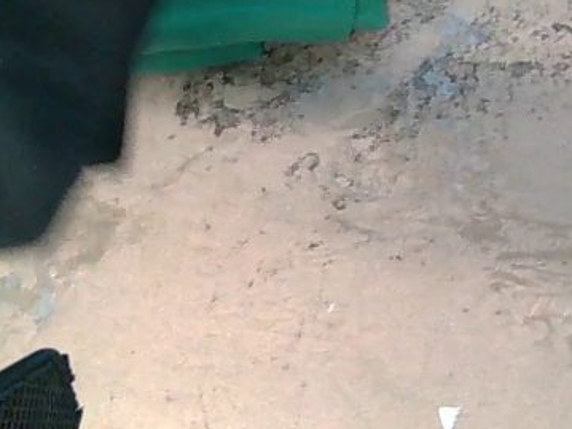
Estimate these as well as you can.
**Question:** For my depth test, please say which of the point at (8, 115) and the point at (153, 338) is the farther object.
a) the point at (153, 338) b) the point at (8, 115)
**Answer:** a)

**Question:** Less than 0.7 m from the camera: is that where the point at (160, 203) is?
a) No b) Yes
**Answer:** b)

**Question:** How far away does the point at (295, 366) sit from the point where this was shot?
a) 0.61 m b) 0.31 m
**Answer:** b)

